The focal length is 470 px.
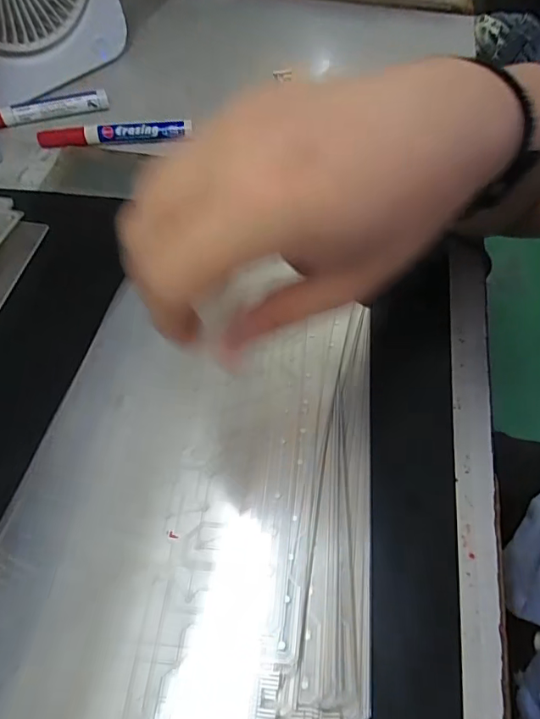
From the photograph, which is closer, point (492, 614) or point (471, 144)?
point (471, 144)

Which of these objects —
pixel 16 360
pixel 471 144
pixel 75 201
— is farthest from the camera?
pixel 16 360

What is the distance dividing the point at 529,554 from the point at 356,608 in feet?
0.905

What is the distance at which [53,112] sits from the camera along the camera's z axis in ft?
1.585

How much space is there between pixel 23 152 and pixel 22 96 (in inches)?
2.96

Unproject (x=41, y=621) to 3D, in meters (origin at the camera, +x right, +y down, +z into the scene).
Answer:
(-0.095, 0.110, 0.198)

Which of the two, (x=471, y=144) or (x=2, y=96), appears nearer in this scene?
(x=471, y=144)

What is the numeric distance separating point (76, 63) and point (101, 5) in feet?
0.197

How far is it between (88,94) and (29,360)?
1.001 ft

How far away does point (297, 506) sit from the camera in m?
0.240

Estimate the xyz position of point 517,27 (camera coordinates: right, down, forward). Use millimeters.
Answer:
(573, -764, 1094)

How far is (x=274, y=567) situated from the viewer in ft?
0.731

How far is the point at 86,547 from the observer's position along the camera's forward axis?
0.733ft

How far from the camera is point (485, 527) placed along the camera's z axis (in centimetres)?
25.9

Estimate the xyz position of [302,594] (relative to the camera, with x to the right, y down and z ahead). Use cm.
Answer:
(1.5, 11.1, 21.8)

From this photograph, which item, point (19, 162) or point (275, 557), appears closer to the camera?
point (275, 557)

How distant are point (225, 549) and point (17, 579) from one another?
89 millimetres

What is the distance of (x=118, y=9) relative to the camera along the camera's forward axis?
0.517 metres

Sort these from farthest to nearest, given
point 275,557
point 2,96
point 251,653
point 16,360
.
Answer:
1. point 16,360
2. point 2,96
3. point 275,557
4. point 251,653

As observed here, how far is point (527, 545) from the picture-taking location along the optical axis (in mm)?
423

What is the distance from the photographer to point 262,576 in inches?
8.68

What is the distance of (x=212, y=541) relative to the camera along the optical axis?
9.10 inches

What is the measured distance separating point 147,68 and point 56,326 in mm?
325
